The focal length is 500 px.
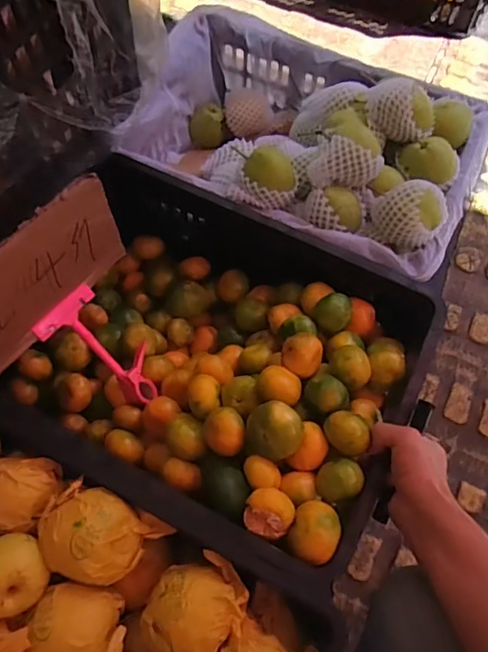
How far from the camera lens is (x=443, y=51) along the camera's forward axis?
1.327 meters

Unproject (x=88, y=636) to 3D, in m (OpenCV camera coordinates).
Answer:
(-0.140, 0.279, 0.446)

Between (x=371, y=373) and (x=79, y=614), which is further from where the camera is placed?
(x=371, y=373)

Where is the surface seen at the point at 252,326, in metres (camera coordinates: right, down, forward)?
(0.012, 0.000, 0.686)

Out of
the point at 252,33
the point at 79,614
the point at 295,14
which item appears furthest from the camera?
the point at 295,14

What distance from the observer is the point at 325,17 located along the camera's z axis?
1.368 meters

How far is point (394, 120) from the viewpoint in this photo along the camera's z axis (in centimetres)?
69.7

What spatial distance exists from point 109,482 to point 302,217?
0.411 m

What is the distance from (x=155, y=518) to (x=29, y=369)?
290 millimetres

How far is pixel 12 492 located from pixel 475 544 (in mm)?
435

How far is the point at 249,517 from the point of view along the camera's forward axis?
0.494 meters

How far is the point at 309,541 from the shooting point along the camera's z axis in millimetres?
472

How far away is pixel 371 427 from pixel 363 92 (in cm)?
48.4

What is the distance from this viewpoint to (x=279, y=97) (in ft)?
2.981

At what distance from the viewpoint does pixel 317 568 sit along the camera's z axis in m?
0.470

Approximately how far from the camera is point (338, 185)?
2.210 feet

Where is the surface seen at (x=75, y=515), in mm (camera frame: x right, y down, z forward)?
(-159, 179, 469)

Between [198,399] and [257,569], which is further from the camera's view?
[198,399]

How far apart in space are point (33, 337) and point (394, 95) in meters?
0.558

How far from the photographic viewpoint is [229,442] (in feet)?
1.754

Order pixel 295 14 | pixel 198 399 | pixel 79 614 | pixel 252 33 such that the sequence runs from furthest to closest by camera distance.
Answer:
pixel 295 14
pixel 252 33
pixel 198 399
pixel 79 614

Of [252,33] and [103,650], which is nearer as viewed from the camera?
[103,650]

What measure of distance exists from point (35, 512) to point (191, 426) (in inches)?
7.12
